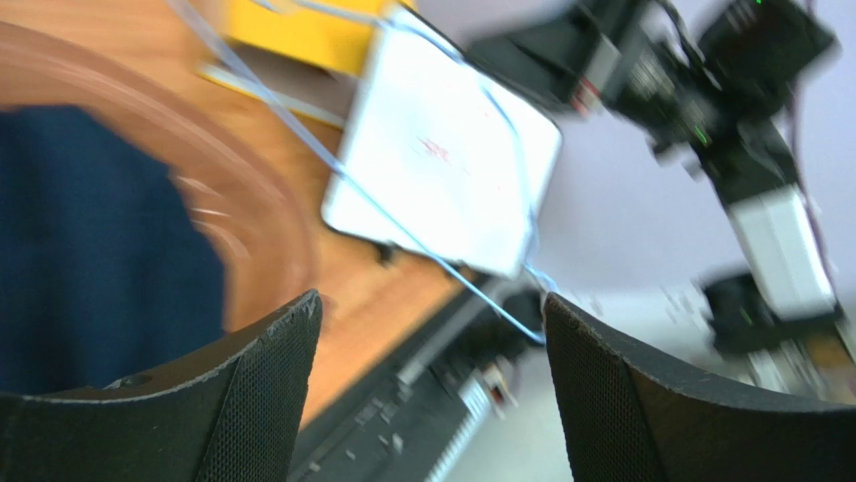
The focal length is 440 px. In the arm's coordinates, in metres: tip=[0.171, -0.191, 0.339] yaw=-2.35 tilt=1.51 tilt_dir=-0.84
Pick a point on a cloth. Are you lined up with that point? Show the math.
Cloth: pixel (111, 268)
Where the gripper would land if it went straight down: (186, 420)
Offset right in the image ≈ -0.079 m
Offset up in the image ≈ 0.089 m
Image right, in the arm's axes = (cos(yaw), sin(yaw)) = (cos(-2.35), sin(-2.35)) = (-0.703, -0.711)
Image up, in the arm's axes = (-sin(yaw), cos(yaw)) = (0.711, -0.703)
Move = offset right × image right + offset up × image up = -0.079 × (-0.703, -0.711) + 0.089 × (0.711, -0.703) = (0.119, -0.006) m
Goal = tip + move = (0.171, -0.191) + (0.119, -0.006) = (0.290, -0.197) m
Distance to move = √(0.119² + (-0.006)²) = 0.119 m
Lined up (within 0.02 m)? 0.119 ≥ 0.02, so no
